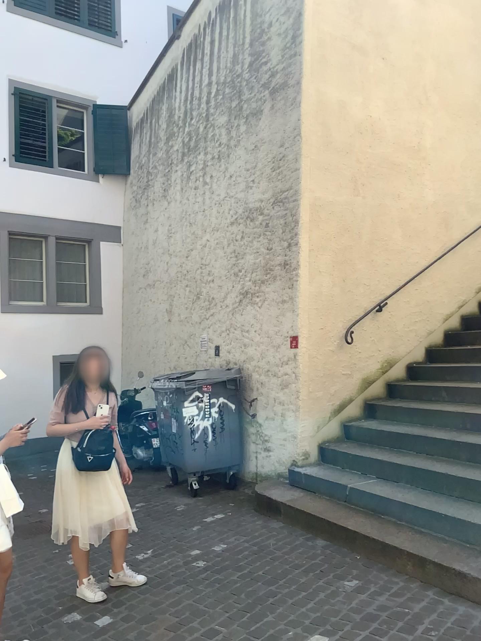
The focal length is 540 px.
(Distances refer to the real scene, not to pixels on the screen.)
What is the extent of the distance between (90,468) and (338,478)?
6.91 feet

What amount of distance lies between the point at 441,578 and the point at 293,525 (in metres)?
1.40

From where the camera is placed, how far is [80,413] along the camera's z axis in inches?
138

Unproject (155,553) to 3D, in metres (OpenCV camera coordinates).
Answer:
(-0.65, 1.78, 4.06)

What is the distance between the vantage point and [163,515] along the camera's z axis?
498cm

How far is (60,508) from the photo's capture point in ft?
11.1

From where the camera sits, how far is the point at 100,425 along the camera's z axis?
11.8 feet

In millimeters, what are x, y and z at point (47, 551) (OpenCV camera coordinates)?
(-1602, 1920, 4422)

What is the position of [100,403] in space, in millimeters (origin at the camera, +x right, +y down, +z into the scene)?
(-942, 564, 3570)

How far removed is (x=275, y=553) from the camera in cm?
383

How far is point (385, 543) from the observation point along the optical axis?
11.7ft

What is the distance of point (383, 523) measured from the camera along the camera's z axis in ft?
12.5

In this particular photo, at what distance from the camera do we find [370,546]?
3.74 meters

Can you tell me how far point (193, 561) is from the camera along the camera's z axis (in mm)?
3854
